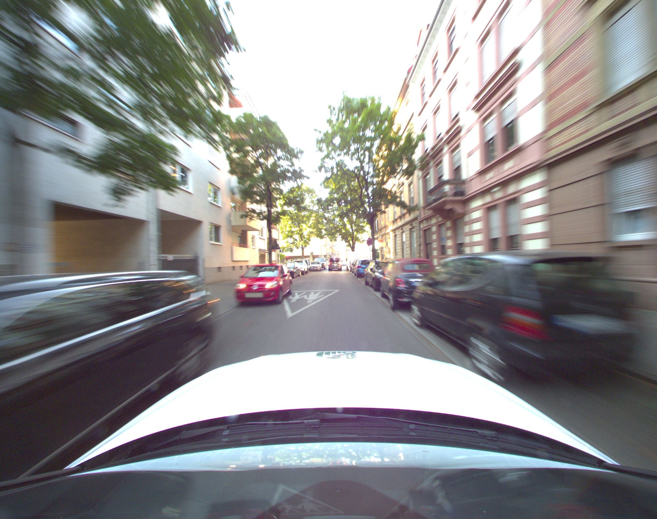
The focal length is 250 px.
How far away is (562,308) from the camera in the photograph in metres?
2.63

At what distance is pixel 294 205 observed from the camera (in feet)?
58.9

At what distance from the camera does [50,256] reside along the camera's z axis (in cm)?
719

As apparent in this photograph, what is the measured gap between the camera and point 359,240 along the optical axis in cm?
3913

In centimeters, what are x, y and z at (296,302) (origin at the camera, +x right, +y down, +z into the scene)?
(-136, 160, 905)

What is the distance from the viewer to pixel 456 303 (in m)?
3.65

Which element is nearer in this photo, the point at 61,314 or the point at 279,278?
the point at 61,314

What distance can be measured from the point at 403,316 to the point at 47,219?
416 inches

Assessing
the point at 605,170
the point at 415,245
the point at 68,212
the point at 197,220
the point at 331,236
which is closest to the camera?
the point at 605,170

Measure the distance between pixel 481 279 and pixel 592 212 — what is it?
5796 mm

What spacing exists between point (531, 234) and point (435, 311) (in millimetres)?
6212

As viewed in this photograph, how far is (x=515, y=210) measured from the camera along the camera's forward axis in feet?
29.9

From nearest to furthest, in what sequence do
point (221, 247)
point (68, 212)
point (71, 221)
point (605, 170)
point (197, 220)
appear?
point (605, 170) → point (68, 212) → point (71, 221) → point (197, 220) → point (221, 247)

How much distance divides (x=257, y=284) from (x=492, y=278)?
7.31 metres

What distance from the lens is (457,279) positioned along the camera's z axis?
12.6 feet

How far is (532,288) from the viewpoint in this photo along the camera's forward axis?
9.39 feet

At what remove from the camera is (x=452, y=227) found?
1375 cm

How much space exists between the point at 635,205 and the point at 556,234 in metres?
1.85

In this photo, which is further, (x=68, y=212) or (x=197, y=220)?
(x=197, y=220)

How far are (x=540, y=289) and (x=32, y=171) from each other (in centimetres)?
769

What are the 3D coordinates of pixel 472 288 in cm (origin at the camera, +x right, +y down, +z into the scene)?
(189, 41, 334)

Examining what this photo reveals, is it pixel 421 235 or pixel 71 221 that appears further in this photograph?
pixel 421 235

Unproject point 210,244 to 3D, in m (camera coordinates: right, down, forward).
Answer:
(-8.21, -0.88, 16.46)
